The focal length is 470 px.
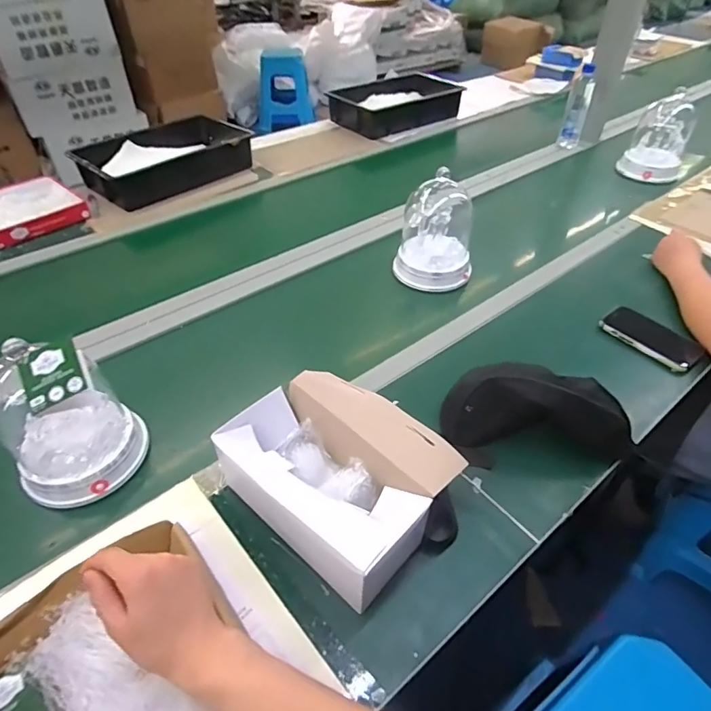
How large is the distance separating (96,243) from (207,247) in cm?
30.4

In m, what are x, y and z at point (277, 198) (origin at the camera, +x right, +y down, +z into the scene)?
(-0.224, -0.452, 1.360)

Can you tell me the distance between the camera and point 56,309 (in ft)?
3.671

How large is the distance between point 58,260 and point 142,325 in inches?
15.27

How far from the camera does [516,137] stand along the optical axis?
180.5cm

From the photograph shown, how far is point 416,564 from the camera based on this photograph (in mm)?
538

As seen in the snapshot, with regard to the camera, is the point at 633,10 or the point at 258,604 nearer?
the point at 258,604

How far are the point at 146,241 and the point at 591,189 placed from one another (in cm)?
131.6

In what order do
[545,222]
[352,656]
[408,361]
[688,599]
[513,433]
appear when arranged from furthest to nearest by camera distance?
1. [545,222]
2. [688,599]
3. [408,361]
4. [513,433]
5. [352,656]

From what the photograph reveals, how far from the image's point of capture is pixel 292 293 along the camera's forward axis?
105.5 cm

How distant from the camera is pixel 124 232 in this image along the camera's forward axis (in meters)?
1.142

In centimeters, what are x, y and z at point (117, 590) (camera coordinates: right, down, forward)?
(-20.0, 19.7, 39.6)

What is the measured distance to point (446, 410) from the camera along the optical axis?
0.678 meters

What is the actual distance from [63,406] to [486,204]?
4.261 feet

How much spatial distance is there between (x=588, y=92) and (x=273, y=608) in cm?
147.9

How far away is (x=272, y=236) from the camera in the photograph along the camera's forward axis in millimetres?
1430

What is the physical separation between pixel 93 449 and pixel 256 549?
0.842 feet

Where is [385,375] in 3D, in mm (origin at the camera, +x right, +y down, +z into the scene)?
(48, 32, 758)

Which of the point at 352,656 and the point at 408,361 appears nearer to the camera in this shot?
the point at 352,656

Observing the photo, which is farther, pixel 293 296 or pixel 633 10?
pixel 633 10

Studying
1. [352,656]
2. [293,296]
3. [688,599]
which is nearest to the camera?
[352,656]

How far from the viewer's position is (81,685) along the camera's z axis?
41.9cm

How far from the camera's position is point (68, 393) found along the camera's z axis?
0.490m
